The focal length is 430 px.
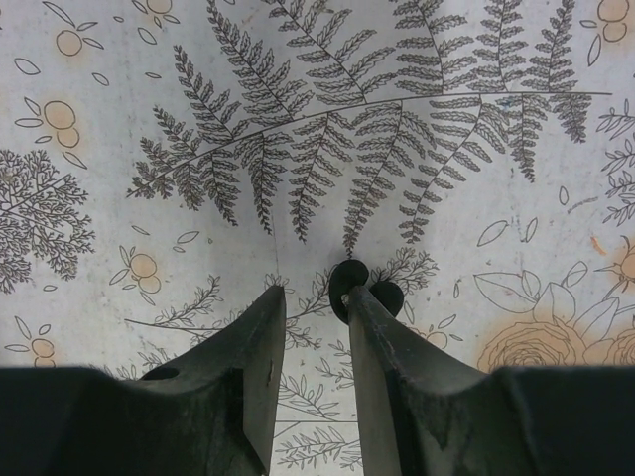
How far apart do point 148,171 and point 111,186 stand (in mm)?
16

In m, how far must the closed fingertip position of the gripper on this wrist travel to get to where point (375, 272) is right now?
0.024

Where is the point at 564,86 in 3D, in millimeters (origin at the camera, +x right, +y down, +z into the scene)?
(78, -48, 135)

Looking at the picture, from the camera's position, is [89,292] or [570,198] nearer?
[570,198]

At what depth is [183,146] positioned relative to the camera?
0.488 ft

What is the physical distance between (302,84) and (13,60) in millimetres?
98

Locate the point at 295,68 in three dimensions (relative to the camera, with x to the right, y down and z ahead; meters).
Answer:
(-0.007, -0.055, 0.139)

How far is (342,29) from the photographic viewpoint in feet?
0.443

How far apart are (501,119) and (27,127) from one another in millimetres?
163

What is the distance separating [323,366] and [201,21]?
131mm

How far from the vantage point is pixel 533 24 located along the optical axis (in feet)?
0.430

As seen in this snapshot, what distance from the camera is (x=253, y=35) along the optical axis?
0.450ft

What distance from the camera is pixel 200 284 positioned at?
16.3 cm

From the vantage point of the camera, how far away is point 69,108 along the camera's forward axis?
0.148 metres

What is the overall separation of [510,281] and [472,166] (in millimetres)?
45

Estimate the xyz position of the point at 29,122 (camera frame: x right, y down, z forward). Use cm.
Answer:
(-10.1, -4.1, 15.0)

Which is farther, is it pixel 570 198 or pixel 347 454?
pixel 347 454

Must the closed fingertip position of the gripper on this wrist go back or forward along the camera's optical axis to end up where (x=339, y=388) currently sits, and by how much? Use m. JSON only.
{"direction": "forward", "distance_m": 0.024}

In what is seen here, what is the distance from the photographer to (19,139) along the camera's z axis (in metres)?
0.152

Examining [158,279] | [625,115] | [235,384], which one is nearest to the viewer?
[235,384]

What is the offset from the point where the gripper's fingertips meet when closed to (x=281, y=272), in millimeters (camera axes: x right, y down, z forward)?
(-13, -7, 11)

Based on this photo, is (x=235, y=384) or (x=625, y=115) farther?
(x=625, y=115)

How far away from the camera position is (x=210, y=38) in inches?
5.45

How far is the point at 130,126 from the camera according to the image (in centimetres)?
14.8

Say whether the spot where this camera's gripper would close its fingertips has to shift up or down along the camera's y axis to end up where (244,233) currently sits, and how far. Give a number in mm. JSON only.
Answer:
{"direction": "up", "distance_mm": 22}

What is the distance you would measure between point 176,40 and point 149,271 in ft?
0.271

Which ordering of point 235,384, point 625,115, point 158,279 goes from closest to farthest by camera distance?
point 235,384
point 625,115
point 158,279
